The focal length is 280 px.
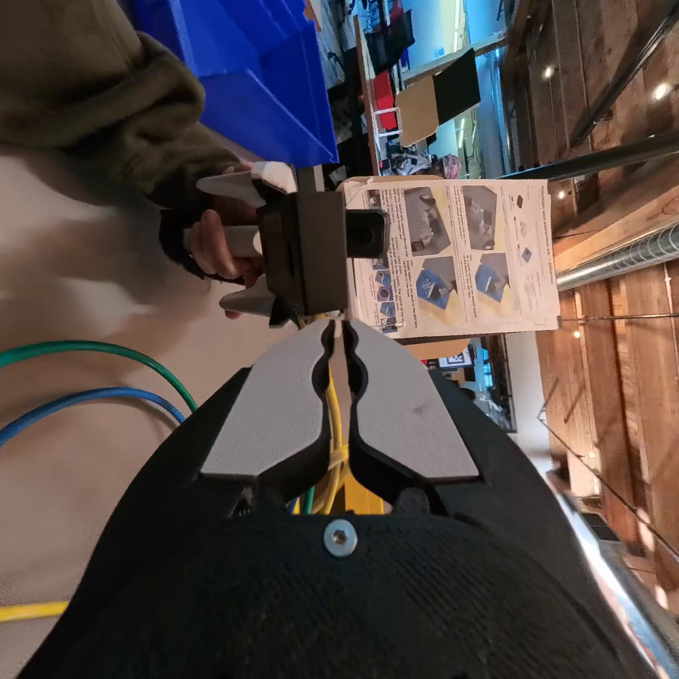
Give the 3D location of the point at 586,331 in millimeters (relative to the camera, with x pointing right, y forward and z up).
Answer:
(3984, 4588, 128)

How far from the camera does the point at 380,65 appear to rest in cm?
347.5

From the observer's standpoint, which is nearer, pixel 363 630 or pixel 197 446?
pixel 363 630

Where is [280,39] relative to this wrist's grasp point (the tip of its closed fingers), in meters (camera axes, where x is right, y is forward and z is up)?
(-0.097, 0.326, 0.488)

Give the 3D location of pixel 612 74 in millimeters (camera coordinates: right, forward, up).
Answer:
(3336, 3479, 3237)

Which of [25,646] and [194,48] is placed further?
[194,48]

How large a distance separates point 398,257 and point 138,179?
400mm

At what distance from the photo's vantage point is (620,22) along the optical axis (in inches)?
132.59

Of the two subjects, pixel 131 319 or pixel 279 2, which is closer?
pixel 131 319

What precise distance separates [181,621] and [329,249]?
121mm

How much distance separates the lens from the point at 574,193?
15.391 ft

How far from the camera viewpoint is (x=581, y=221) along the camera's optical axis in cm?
376.6

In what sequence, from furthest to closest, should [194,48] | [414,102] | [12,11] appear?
[414,102], [194,48], [12,11]

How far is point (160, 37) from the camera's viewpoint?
0.855ft

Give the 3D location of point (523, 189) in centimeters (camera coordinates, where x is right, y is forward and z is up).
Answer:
(37.4, 57.8, 30.5)

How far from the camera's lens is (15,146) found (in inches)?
7.08

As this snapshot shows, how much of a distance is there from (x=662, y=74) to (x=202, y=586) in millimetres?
5372

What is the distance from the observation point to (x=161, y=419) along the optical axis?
251 mm

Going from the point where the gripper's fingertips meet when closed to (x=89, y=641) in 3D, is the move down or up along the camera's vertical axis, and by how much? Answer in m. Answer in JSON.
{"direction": "down", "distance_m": 0.050}

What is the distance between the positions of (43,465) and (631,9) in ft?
20.146

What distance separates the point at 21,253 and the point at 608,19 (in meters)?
6.057

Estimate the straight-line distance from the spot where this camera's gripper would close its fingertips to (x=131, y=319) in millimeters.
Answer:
196

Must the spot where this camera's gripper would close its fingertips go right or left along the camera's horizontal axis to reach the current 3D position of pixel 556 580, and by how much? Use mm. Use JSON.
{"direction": "right", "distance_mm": 36}

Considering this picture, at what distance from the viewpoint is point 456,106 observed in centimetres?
161.7

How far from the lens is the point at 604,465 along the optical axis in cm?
451.2

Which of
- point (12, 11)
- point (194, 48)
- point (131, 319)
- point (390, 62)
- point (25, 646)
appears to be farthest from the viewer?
point (390, 62)

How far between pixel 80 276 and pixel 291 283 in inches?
6.86
